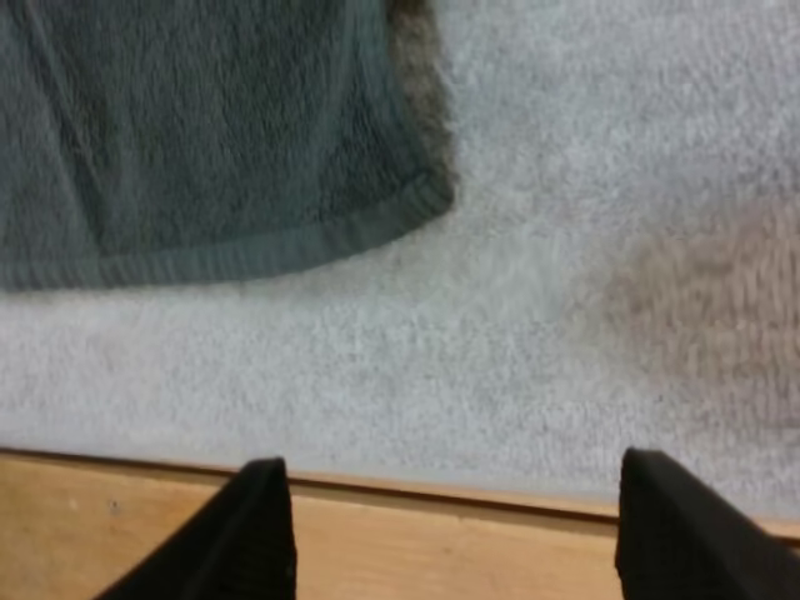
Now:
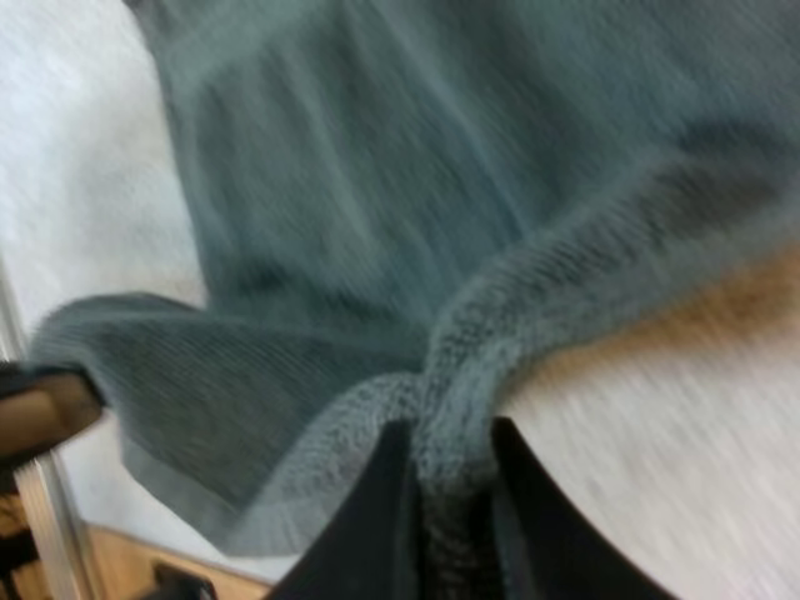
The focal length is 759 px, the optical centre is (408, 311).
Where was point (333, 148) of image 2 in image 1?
out of view
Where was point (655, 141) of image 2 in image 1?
out of view
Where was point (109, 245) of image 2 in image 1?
out of view
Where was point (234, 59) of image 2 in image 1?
out of view
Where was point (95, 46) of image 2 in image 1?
out of view
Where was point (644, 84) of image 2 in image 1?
out of view
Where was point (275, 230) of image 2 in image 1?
out of view
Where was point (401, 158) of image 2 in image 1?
out of view
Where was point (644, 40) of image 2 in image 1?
out of view
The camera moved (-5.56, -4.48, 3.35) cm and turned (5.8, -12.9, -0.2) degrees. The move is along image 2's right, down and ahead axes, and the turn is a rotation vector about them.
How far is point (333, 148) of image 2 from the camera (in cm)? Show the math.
In image 1: out of view, so can't triangulate
Depth by eye ≈ 27.0 cm
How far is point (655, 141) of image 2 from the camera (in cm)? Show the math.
In image 1: out of view, so can't triangulate
Depth by eye ≈ 18.2 cm
